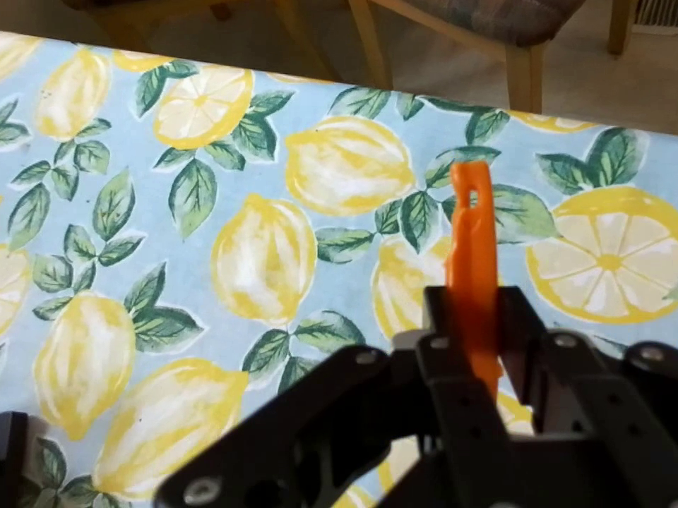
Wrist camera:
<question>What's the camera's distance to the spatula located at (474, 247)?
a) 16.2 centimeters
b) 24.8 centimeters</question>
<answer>a</answer>
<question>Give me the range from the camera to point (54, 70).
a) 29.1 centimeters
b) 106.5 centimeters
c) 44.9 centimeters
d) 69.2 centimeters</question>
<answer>c</answer>
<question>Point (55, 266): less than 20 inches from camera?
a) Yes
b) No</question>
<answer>a</answer>
